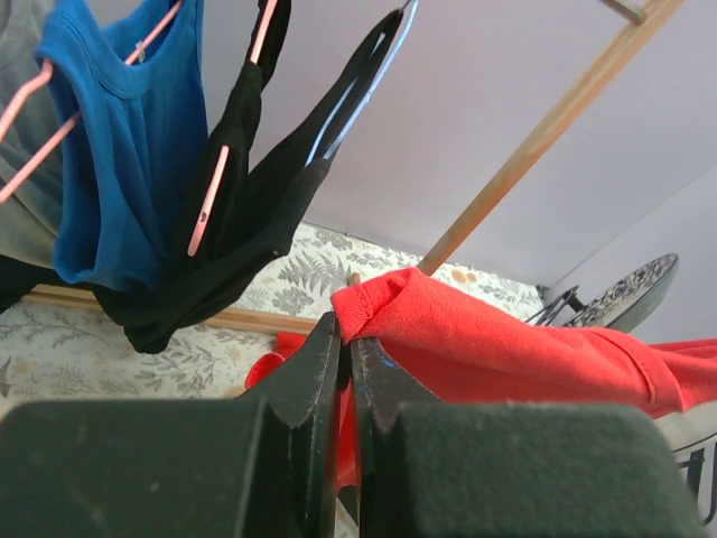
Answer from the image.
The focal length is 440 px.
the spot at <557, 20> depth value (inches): 24
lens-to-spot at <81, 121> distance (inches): 11
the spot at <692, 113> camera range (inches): 30
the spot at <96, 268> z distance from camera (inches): 14
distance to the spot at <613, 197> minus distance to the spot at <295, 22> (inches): 11
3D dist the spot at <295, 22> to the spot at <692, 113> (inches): 27
